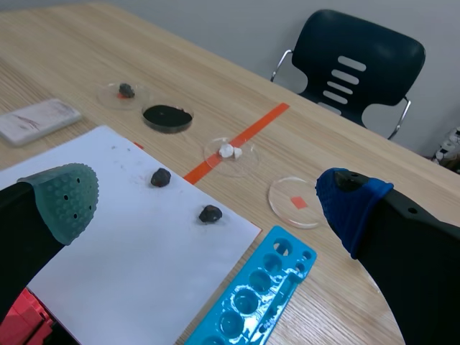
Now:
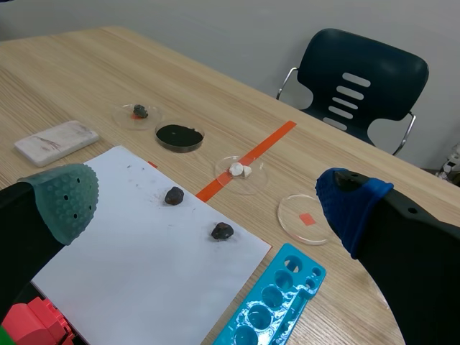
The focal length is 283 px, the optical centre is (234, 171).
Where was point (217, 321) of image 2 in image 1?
[203, 306]
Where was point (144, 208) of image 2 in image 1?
[128, 190]
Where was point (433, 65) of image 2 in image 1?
[430, 50]
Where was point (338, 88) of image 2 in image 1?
[333, 71]
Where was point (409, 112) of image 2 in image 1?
[404, 97]
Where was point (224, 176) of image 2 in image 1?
[213, 158]
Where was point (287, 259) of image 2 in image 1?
[277, 242]
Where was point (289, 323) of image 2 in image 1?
[278, 307]
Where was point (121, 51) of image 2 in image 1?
[107, 28]
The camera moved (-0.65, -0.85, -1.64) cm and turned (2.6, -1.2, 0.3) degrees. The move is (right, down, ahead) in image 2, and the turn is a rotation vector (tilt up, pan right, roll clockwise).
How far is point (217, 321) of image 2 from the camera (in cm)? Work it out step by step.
Match in image 1: (203, 306)
Lens distortion: small
Corrected for the turn = (203, 306) rotated by (-2.6, 1.2, -0.3) degrees = (209, 322)
Disparity in x = 209 − 217 = -8 px, too small to triangulate
Estimated depth ≈ 29.8 cm
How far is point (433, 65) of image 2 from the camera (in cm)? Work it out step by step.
Match in image 1: (430, 50)
Lens distortion: small
Corrected for the turn = (430, 50) rotated by (-2.6, 1.2, -0.3) degrees = (435, 62)
Disparity in y = 62 − 65 = -3 px, too small to triangulate
Estimated depth ≈ 132.0 cm
